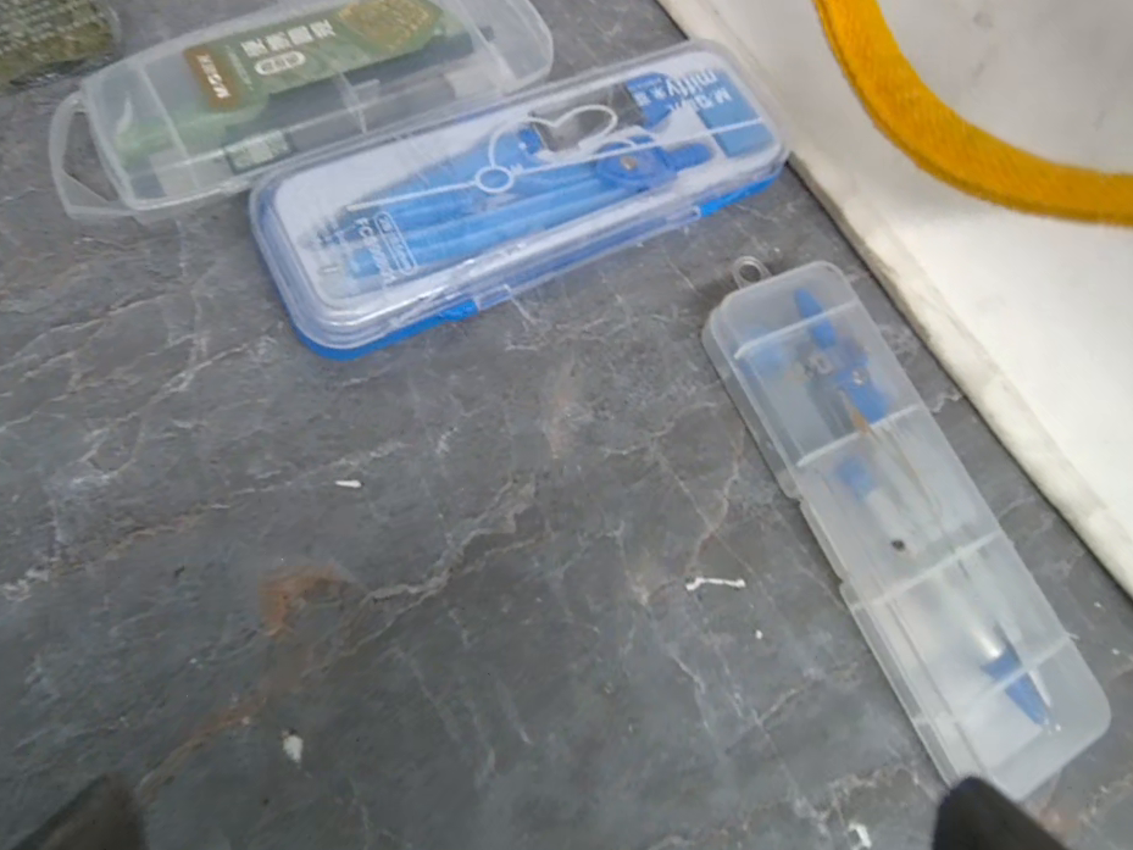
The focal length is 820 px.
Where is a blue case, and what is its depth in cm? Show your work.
Position in the image: (456, 206)
Edges: (486, 108), (553, 275)
Size in the image = sqrt((553 - 486)**2 + (275 - 108)**2) = 180 px
Actual size ~ 5.0 cm
Distance = focal length * actual size / size in the image = 820 * 5.0 / 180 = 22.8 cm
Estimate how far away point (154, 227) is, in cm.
21.1
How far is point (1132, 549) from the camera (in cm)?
22.6
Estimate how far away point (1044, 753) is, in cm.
18.5
